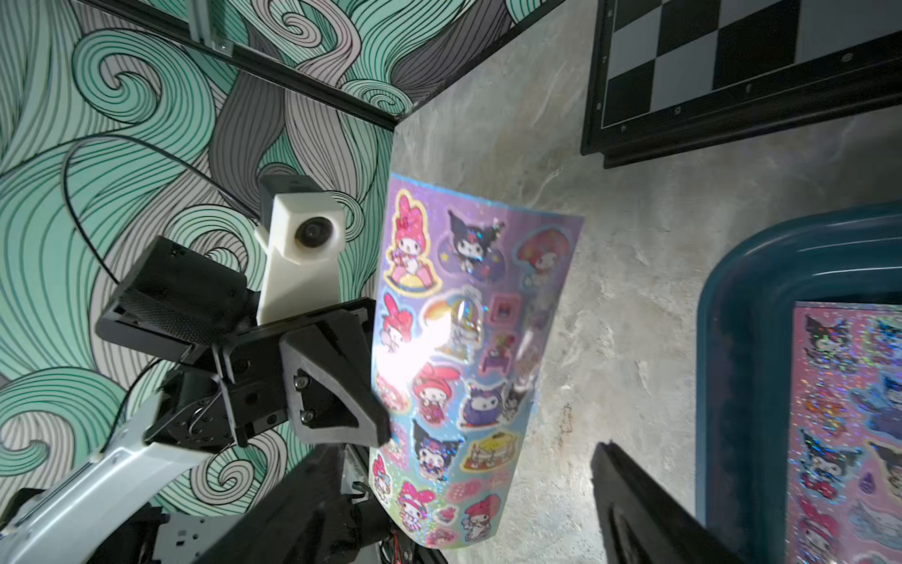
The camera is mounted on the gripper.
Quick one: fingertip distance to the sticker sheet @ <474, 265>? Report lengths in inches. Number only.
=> 2.2
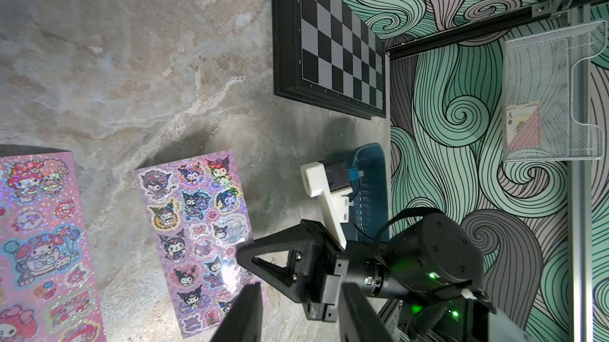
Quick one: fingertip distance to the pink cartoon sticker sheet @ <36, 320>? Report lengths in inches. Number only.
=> 8.2
